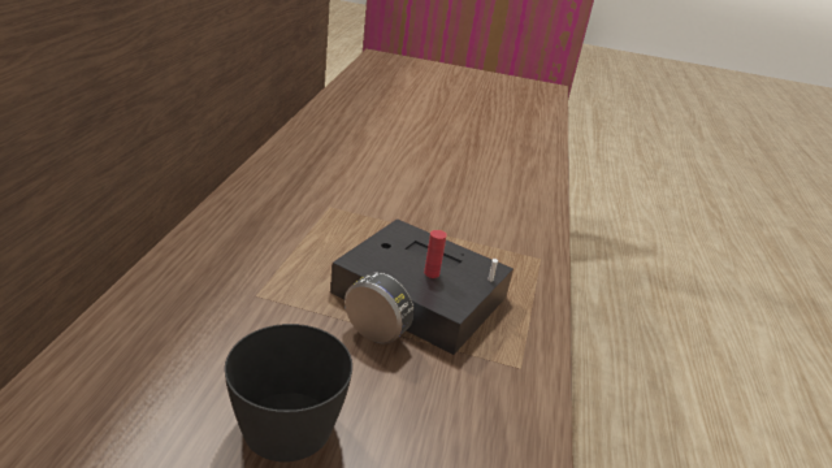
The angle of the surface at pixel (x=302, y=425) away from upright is 8°.
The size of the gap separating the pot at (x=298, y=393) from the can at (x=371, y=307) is 102 mm.
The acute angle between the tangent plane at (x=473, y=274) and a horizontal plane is 0°.
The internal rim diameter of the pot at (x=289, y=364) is 120 mm.
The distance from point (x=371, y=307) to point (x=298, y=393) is 133 mm.
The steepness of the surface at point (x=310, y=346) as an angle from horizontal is 82°.
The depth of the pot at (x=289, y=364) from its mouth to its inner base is 85 mm.
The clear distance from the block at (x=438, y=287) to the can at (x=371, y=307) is 14 mm.
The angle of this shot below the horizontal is 31°.
